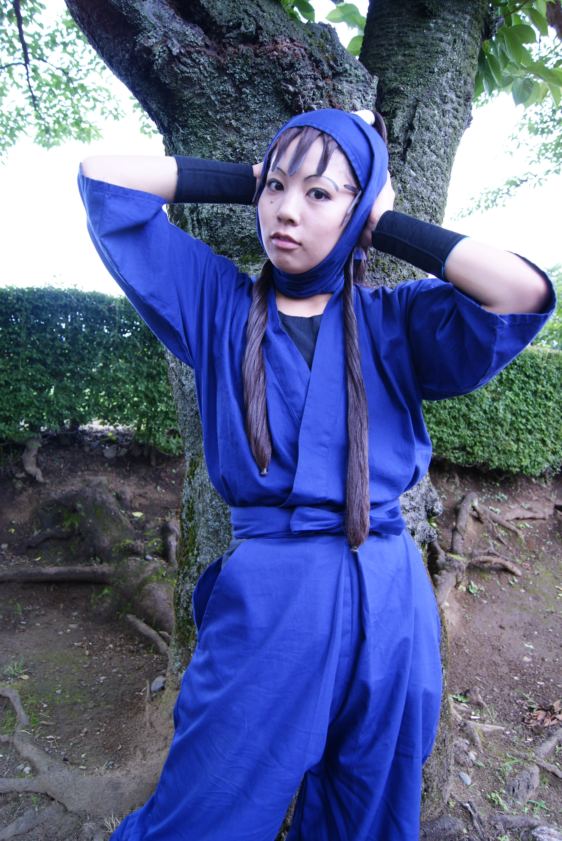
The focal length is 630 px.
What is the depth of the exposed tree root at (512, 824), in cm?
159.0
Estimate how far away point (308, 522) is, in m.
0.954
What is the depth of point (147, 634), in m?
2.290
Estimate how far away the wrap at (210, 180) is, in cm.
92.0
